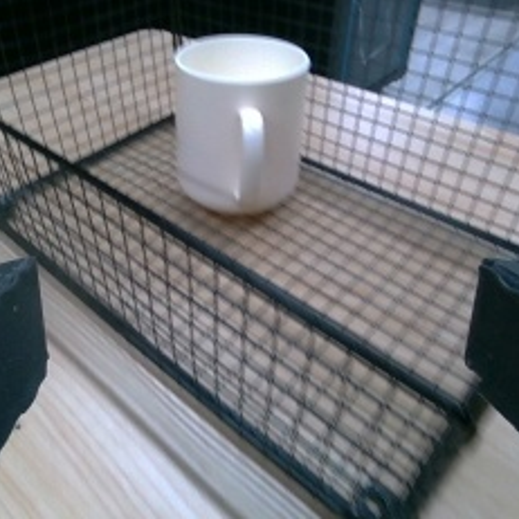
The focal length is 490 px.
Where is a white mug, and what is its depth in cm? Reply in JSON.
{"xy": [234, 167], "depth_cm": 29.0}
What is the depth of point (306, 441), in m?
0.211
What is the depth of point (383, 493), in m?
0.193
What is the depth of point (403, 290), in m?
0.280
